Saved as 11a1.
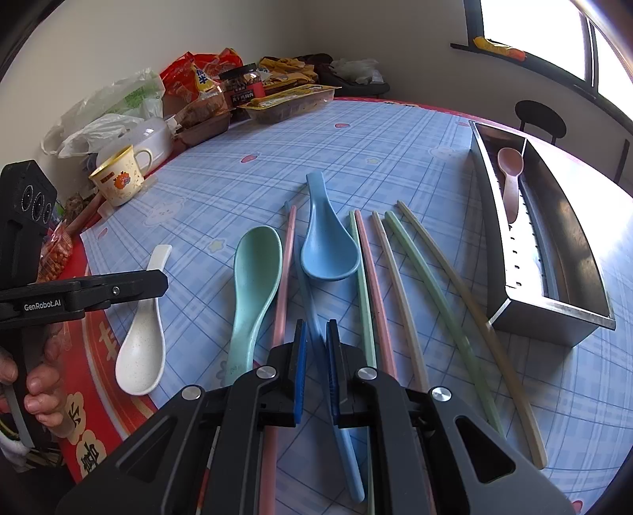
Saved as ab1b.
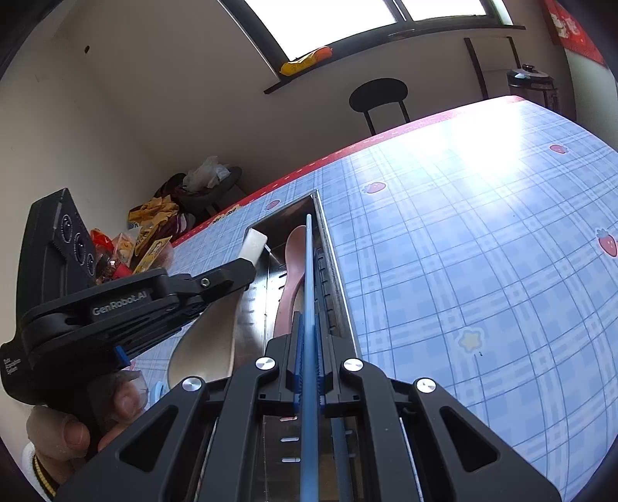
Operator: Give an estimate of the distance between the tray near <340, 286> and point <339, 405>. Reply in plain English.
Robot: Just about 8.6 cm.
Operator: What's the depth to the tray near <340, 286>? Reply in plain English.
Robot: The tray near <340, 286> sits about 14.5 cm away.
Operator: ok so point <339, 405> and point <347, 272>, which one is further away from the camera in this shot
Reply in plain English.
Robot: Point <347, 272>, it's more distant.
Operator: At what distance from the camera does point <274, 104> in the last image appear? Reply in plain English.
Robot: Roughly 93.6 cm.
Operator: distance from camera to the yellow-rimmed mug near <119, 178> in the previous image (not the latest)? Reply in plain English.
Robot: That's 29.2 cm.
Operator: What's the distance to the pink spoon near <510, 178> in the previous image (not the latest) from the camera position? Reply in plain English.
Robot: Around 17.4 cm.
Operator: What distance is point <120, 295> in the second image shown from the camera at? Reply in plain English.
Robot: I'd estimate 7.7 cm.
